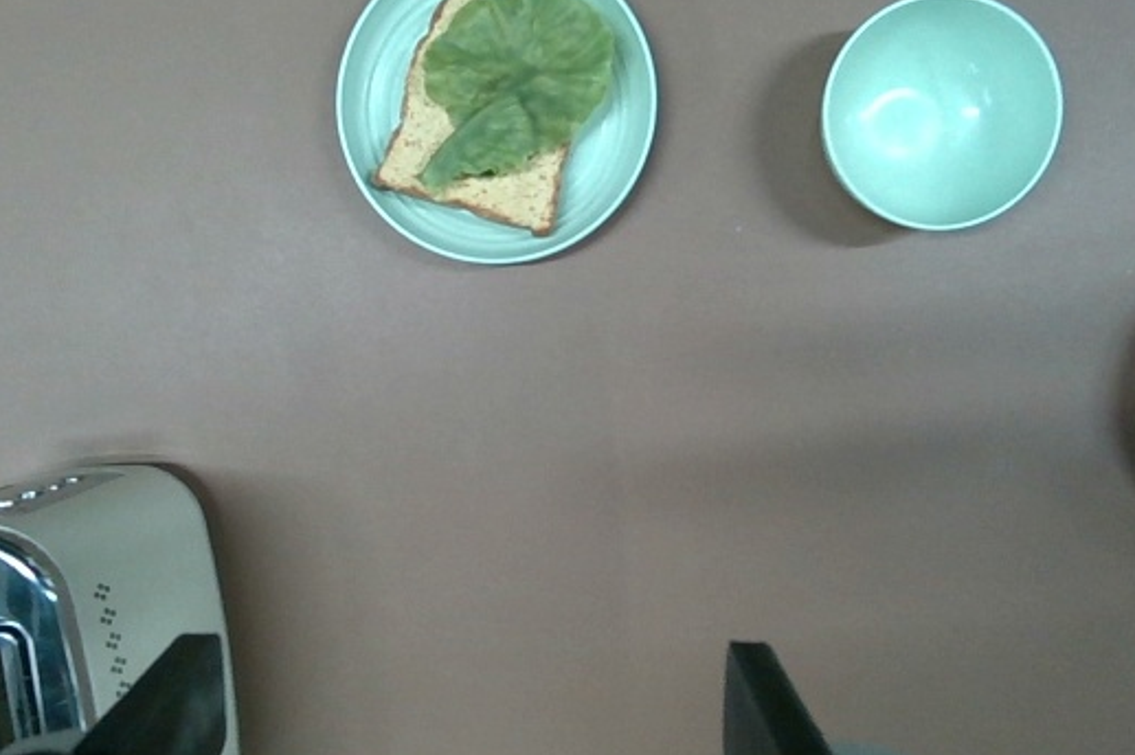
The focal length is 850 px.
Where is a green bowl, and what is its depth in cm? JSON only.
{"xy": [945, 95], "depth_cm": 52.5}
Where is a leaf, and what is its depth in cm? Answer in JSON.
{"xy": [519, 66], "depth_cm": 52.8}
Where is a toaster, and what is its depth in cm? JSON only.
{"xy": [18, 609], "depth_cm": 40.9}
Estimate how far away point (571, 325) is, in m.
0.563
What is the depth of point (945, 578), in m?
0.561
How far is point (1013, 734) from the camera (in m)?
0.566
